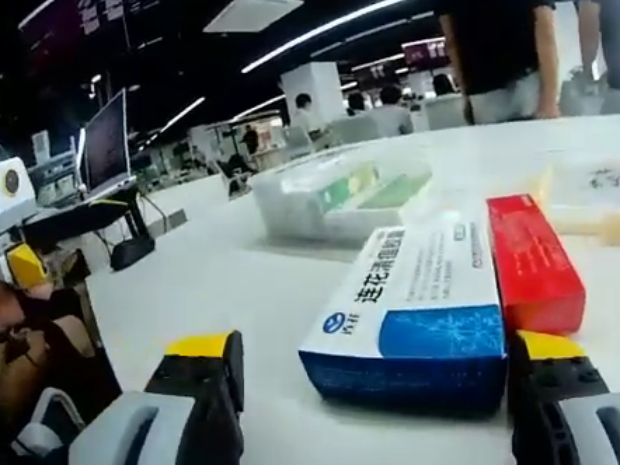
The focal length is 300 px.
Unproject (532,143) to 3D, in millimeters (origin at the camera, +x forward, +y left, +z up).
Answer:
(445, -435, 172)

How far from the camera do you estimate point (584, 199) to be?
0.541ft

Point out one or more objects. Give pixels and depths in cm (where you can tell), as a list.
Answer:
- blue-and-white medicine box (411, 310): 11.8 cm
- clear storage tray (337, 193)
- red box (535, 262): 11.5 cm

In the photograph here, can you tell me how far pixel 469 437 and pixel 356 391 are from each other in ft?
0.162

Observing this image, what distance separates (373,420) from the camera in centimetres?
10.5

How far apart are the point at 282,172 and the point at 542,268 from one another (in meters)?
0.283

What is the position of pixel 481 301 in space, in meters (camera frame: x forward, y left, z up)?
(0.105, -0.069, -0.031)

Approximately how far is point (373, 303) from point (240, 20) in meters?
3.791

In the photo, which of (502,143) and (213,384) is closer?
(213,384)

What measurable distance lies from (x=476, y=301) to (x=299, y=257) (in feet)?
0.642

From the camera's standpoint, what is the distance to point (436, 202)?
0.310m

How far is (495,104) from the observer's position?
0.853m

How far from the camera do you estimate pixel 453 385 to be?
0.087m

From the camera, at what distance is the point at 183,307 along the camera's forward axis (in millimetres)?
252

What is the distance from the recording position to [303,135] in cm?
326.2

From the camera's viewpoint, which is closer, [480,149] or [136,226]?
[480,149]

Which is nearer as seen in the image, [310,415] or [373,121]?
[310,415]

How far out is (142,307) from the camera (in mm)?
273
